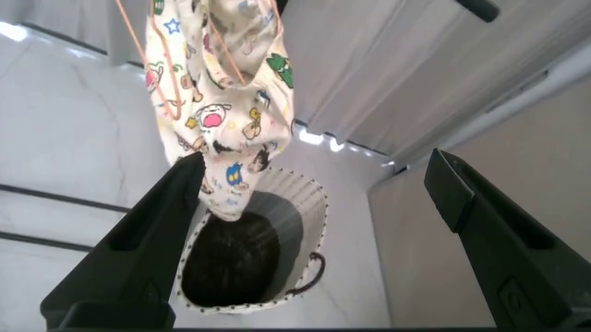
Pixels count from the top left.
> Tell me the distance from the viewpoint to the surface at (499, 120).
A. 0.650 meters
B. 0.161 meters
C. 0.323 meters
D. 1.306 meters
D
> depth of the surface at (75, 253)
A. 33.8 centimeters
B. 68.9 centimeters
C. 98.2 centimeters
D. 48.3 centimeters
C
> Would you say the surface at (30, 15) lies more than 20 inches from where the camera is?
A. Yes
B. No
A
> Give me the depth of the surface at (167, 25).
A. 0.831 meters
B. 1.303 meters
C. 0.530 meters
C
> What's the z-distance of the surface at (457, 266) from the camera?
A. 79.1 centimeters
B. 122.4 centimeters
B
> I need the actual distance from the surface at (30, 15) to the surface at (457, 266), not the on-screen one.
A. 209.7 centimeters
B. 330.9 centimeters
A
